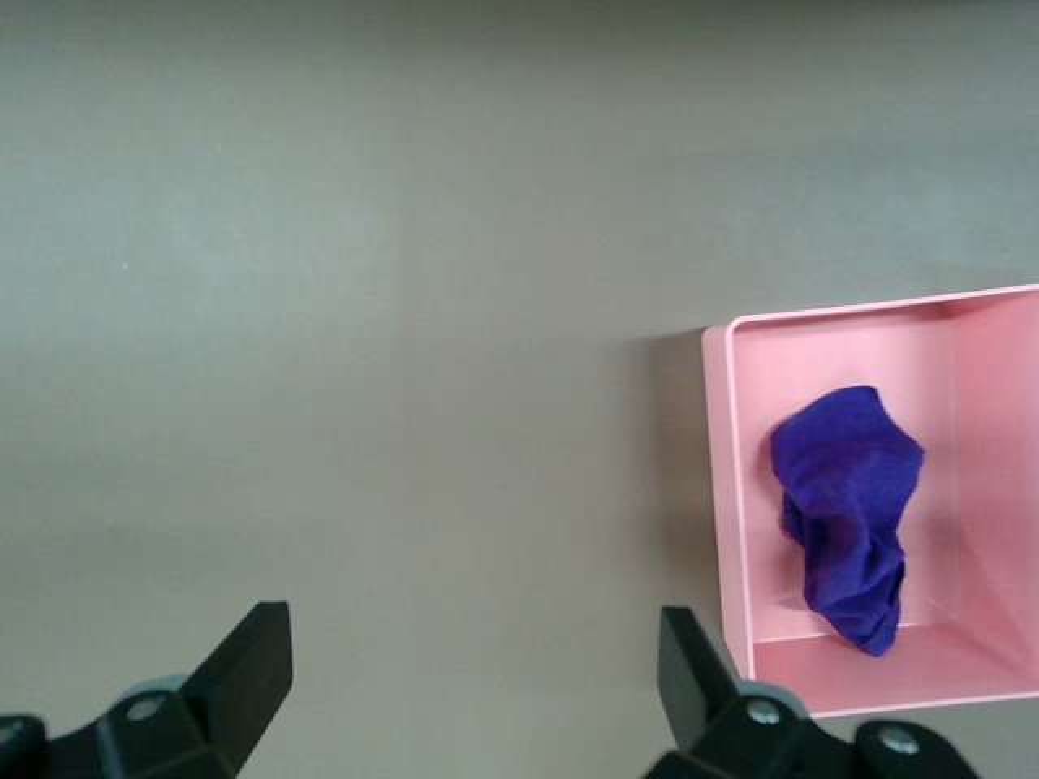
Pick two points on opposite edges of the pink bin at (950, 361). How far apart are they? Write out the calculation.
True size ≈ 33.2 cm
Edge pixels: (869, 305), (899, 708)
Size in the image = √((899 - 869)² + (708 - 305)²) = 404 px
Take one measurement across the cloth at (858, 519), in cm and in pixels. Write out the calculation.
True size ≈ 23.4 cm
Edge pixels: (835, 391), (884, 653)
Size in the image = √((884 - 835)² + (653 - 391)²) = 267 px
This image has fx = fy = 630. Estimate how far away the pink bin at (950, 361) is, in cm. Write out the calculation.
Depth = focal length × true size / size in the image = 630 × 33.2 / 404 = 51.8 cm
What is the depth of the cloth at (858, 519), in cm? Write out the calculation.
Depth = focal length × true size / size in the image = 630 × 23.4 / 267 = 55.2 cm
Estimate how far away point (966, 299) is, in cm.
47.5
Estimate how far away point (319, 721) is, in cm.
59.4
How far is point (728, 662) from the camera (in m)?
0.584
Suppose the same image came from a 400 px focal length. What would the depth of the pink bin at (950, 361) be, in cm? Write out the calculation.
Depth = focal length × true size / size in the image = 400 × 33.2 / 404 = 32.9 cm
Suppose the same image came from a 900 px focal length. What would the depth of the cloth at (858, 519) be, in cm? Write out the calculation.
Depth = focal length × true size / size in the image = 900 × 23.4 / 267 = 78.9 cm
